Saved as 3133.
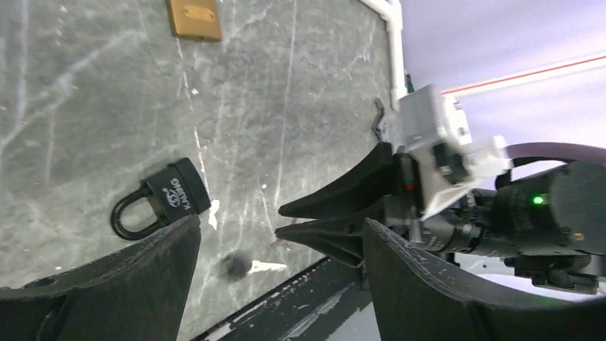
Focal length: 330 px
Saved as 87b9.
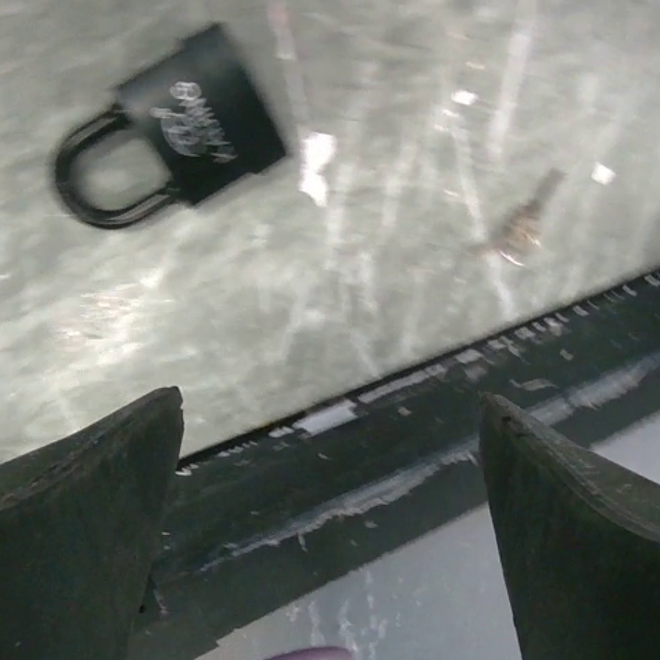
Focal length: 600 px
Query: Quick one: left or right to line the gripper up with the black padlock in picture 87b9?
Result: Left
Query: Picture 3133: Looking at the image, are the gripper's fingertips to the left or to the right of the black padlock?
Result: Right
